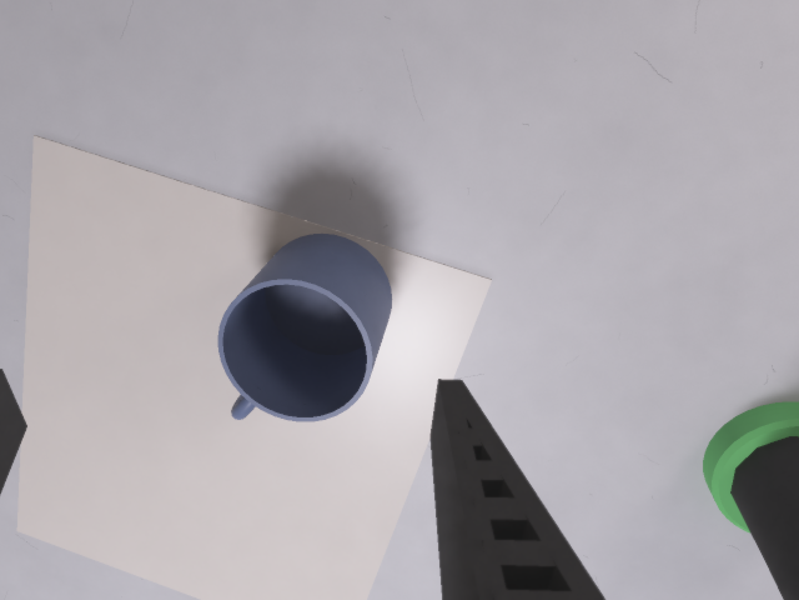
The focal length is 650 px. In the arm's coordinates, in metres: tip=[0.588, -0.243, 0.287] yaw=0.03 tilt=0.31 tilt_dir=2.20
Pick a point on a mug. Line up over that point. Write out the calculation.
Mug: at (306, 330)
Going straight down, the gripper lands at: (405, 138)
Error right in the image ≈ -0.059 m
Error up in the image ≈ -0.129 m
Image right, in the arm's axes = (cos(yaw), sin(yaw)) = (cos(0.03), sin(0.03)) = (1.000, 0.030)
Image up, in the arm's axes = (-sin(yaw), cos(yaw)) = (-0.030, 1.000)
Move = error right × image right + error up × image up = -0.059 × (1.000, 0.030) + (-0.129) × (-0.030, 1.000) = (-0.055, -0.131) m
Target = tip + move = (0.588, -0.243) + (-0.055, -0.131) = (0.533, -0.374) m
Length of the move = √((-0.055)² + (-0.131)²) = 0.142 m
Already lined up (within 0.02 m)? 0.142 ≥ 0.02, so no
